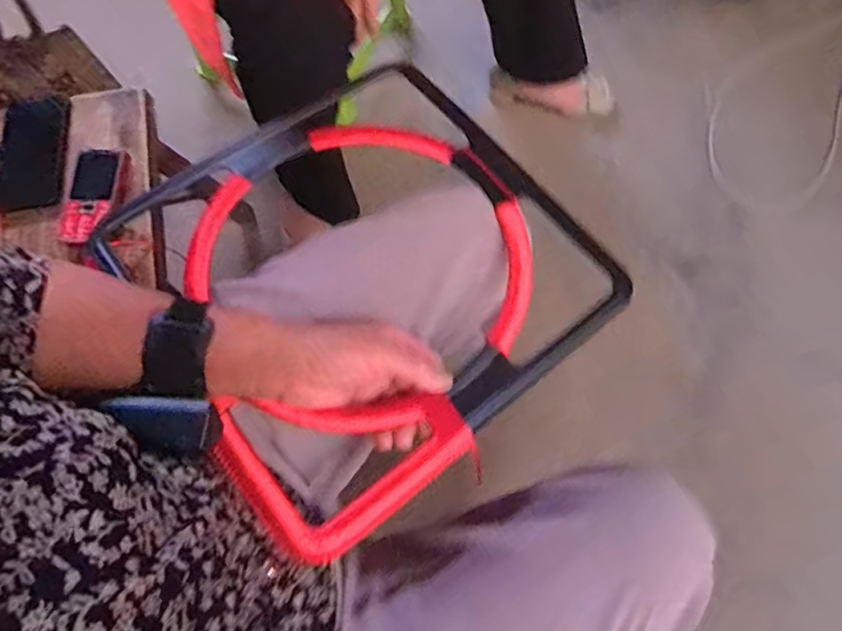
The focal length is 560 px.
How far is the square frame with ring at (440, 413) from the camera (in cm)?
45.4
